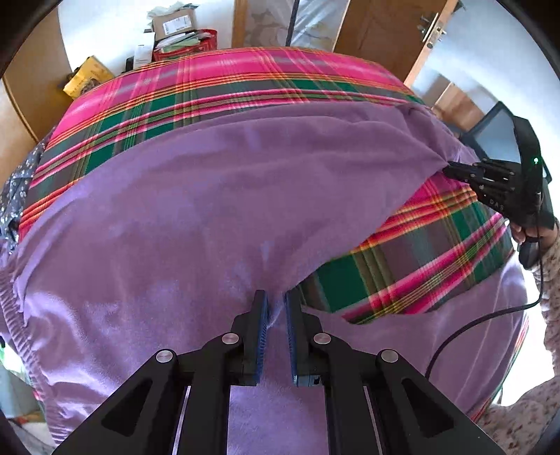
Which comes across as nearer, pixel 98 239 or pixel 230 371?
pixel 230 371

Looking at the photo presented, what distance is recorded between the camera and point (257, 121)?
0.601 ft

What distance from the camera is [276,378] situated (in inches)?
4.58

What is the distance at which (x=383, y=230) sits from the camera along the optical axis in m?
0.181

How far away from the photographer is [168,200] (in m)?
0.150

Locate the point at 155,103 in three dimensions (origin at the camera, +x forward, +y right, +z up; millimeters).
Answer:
(209, -164, 182)

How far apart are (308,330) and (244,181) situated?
0.123m

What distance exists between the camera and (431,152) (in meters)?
0.215

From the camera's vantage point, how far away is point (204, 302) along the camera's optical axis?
12.7 cm

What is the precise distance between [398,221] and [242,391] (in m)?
0.194

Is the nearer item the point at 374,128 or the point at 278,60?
the point at 374,128

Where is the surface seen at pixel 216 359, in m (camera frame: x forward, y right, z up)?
(0.064, -0.022, -0.041)

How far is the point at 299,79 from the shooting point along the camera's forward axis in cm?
26.6

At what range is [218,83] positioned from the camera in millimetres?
236

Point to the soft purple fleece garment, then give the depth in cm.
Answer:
(168,217), 14.5 cm

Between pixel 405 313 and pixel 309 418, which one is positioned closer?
pixel 309 418

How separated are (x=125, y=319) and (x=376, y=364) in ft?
0.486

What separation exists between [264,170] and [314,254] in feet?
0.263

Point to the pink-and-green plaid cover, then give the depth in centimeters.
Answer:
[217,81], 23.9 centimeters
